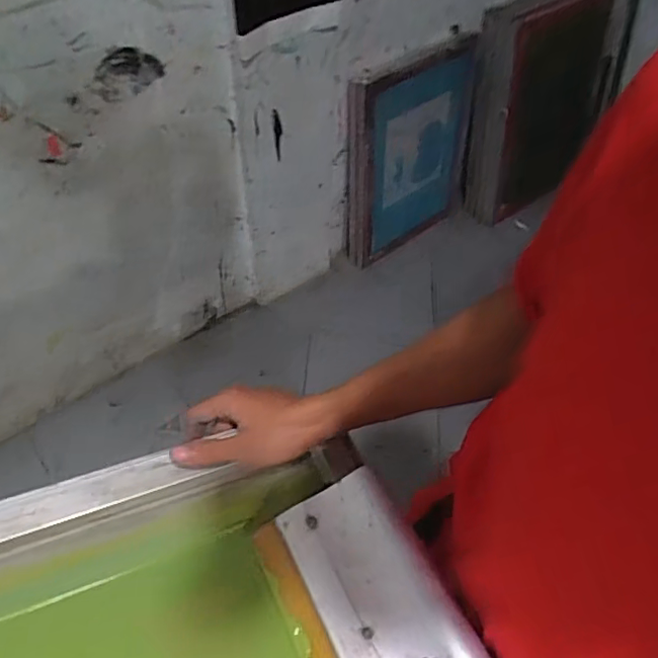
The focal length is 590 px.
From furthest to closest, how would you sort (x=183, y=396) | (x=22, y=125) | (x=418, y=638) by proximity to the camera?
(x=183, y=396)
(x=22, y=125)
(x=418, y=638)

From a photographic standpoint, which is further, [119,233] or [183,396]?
[183,396]

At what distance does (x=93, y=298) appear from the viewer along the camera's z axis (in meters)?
1.55

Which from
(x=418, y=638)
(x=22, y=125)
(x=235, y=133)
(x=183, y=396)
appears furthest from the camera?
(x=183, y=396)

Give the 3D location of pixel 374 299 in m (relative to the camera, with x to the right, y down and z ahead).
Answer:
(0.158, -0.105, 2.057)

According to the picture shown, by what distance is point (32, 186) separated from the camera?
1214 millimetres

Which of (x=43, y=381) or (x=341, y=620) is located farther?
(x=43, y=381)

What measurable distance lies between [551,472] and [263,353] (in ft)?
5.61

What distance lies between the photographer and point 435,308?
2192 millimetres

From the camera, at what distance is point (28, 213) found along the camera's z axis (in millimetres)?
1248

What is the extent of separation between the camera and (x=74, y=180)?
4.186ft

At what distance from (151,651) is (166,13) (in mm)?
1094

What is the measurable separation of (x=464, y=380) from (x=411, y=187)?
1.49 metres

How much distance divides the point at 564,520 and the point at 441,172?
170.0 cm

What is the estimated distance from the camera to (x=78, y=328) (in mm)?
1594

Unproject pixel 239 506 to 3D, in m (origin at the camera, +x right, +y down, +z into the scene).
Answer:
(-0.081, 0.160, 0.527)

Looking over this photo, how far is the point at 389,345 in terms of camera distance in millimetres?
2075

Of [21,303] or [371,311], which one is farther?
[371,311]

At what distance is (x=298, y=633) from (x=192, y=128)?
118.7cm

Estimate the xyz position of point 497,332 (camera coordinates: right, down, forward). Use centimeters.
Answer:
(14.5, 0.3, 50.6)

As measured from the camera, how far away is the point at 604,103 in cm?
211.1

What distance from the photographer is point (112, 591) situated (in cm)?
46.4

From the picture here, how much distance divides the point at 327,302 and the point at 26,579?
1.60m
